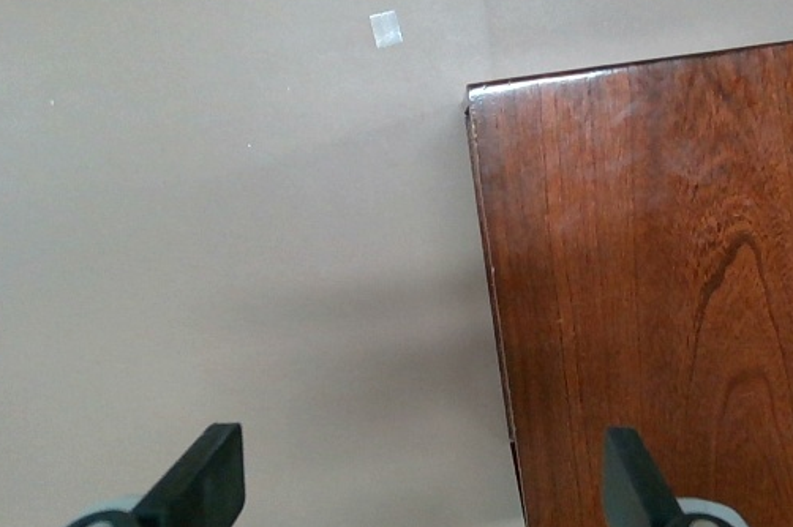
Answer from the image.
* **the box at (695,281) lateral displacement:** Right by 15.4 centimeters.
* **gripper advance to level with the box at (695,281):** 21.6 centimeters.
